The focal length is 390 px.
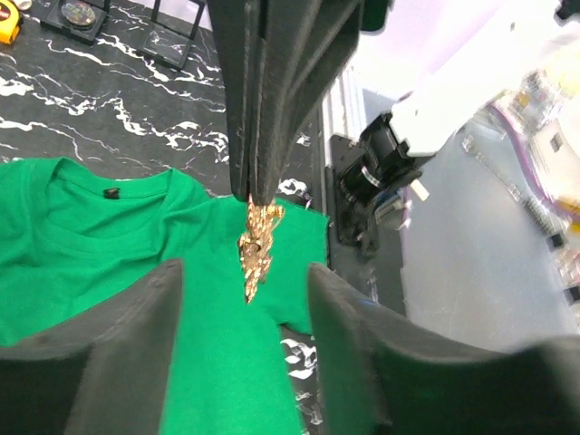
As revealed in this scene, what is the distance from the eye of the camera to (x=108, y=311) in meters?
0.09

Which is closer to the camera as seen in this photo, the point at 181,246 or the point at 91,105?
the point at 181,246

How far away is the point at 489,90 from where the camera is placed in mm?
417

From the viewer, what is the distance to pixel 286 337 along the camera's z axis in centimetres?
46.4

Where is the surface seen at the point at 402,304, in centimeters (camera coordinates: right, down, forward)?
(15.8, 12.3, 57.2)

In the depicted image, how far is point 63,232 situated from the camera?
38.5 centimetres

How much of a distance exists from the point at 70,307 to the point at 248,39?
348 millimetres

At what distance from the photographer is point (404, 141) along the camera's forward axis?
49.4cm

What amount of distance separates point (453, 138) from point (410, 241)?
0.32 meters

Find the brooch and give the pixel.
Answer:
(257, 248)

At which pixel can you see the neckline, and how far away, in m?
[109, 193], 0.429 m

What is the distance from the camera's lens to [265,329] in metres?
0.45

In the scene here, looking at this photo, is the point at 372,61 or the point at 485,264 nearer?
the point at 485,264

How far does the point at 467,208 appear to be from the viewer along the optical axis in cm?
74.9

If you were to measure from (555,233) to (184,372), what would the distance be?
78.0 cm

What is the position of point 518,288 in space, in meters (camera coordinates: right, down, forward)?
(0.391, 0.123, 0.712)

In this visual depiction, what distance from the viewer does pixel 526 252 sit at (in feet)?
2.54

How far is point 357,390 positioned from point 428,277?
1.878ft

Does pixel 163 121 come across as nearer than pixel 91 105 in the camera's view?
No
